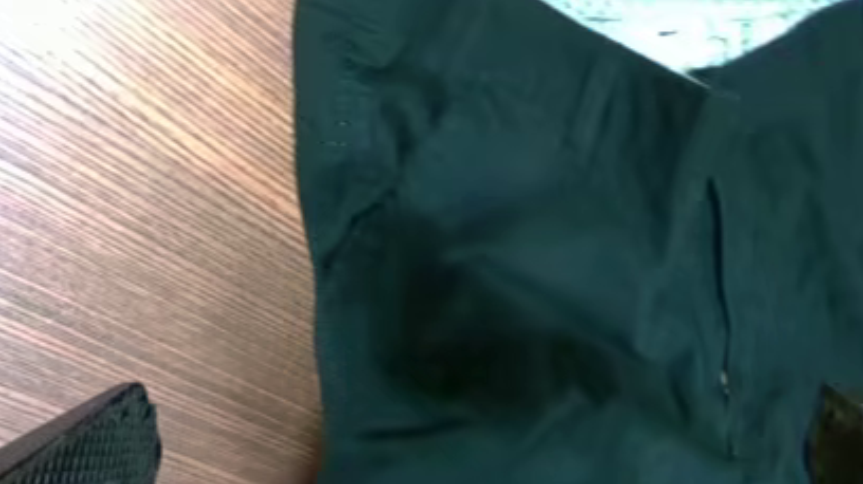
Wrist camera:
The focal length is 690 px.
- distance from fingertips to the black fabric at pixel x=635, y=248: 22.9 cm
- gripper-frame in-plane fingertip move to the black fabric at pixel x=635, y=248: right by 6.7 cm; down by 9.6 cm
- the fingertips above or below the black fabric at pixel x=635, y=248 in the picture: below
